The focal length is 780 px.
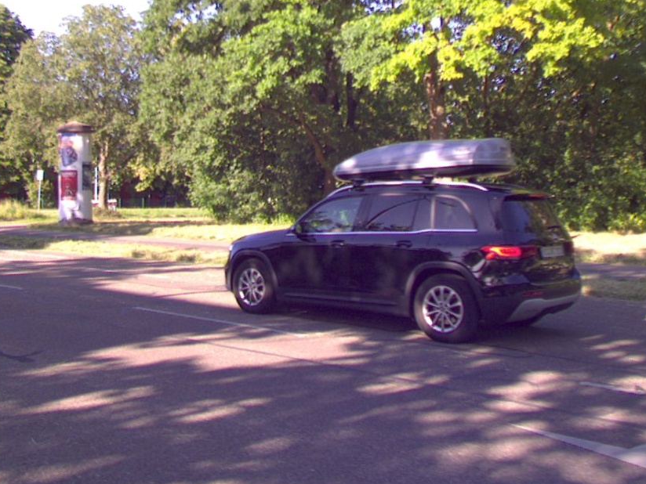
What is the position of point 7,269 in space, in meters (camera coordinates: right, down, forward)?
(-6.70, 0.58, 16.13)

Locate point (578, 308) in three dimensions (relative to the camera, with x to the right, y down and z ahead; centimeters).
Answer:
(236, 60, 763)

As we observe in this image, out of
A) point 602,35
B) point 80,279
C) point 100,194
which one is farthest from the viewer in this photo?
point 100,194

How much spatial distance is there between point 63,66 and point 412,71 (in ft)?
72.2

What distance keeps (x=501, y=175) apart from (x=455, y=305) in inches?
68.1

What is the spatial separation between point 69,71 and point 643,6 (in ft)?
87.1

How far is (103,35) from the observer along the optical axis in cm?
3744

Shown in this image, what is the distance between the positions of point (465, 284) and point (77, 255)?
15.5 meters

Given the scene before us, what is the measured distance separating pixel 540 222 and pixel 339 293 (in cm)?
250

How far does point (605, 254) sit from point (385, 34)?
483 inches

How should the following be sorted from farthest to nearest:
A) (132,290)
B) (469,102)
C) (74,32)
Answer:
(74,32)
(469,102)
(132,290)

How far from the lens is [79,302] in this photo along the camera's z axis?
1074 centimetres

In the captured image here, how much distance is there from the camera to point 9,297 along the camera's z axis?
1114 centimetres

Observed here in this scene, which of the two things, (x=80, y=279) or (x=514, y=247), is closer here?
(x=514, y=247)

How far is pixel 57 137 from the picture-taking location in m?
36.2

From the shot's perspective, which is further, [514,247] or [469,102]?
[469,102]

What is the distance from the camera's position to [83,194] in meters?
31.2

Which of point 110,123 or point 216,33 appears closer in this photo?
point 216,33

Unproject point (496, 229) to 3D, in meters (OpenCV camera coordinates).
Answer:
(1.72, -0.13, 8.04)

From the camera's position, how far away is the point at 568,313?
769cm

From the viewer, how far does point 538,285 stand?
764cm

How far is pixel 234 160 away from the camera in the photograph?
100 feet

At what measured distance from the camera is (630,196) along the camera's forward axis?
2575 centimetres
